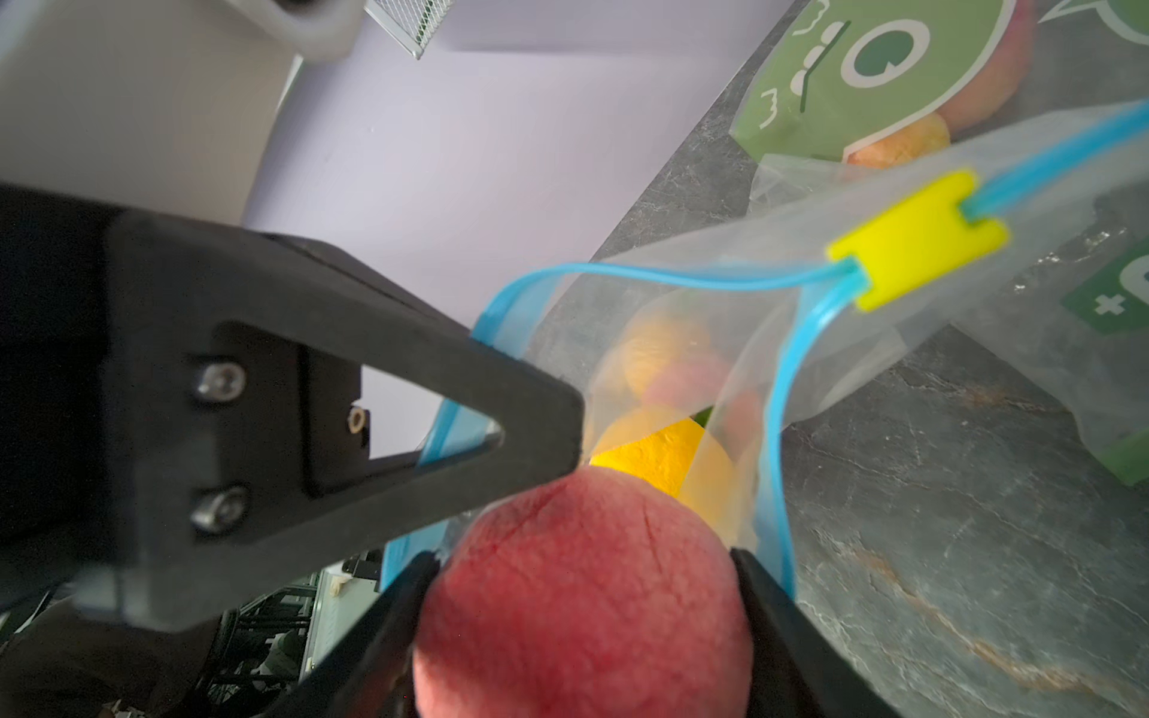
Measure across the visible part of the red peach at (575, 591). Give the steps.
Actual size ≈ 6.0 cm
Endpoints: (428, 591), (739, 591)
Apparent size = 739 − 428 = 311 px
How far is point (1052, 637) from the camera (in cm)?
16.5
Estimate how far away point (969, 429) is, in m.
0.21
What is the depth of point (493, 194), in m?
0.54
